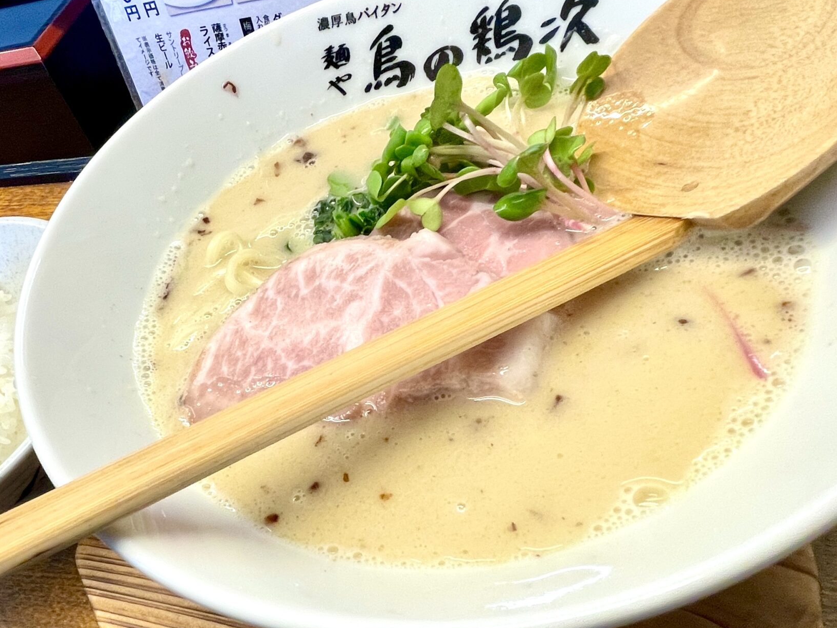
Of the spot at pixel (137, 262) and the spot at pixel (673, 453), the one farther from the camera is the spot at pixel (137, 262).
The z-distance from the camera to the green vegetable in broth is 0.23 m.
As the crow flies, the green vegetable in broth at (473, 154) to the spot at pixel (303, 278) is 0.06 m.
The spot at pixel (492, 239) appears at a camera distance of 0.22 m.
